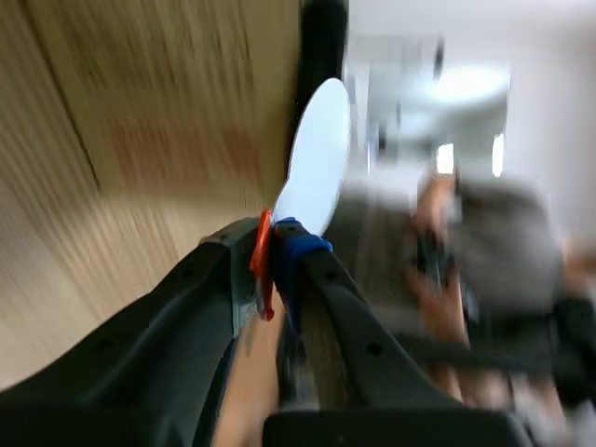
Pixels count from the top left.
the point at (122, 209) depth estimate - 21 centimeters
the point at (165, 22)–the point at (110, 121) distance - 6 centimeters
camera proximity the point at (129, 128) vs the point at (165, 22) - The point at (165, 22)
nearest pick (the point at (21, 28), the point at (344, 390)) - The point at (344, 390)
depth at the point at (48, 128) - 16 centimeters
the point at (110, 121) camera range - 16 centimeters
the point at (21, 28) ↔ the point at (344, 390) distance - 17 centimeters
